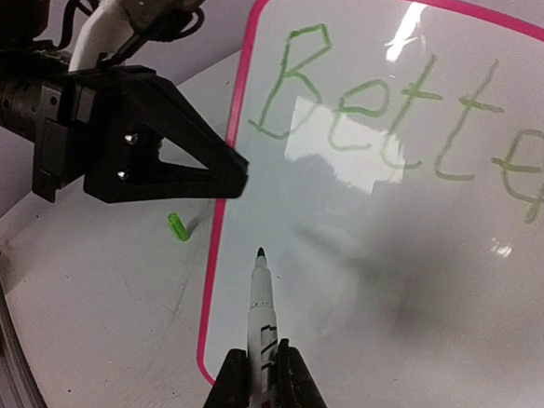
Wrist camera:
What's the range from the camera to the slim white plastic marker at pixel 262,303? 4.3 in.
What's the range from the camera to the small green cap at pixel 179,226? 13.0 in.
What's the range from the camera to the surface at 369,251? 5.9 in.
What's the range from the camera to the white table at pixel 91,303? 12.3 in.
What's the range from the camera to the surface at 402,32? 4.7 in.
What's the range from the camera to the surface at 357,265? 6.1 in.
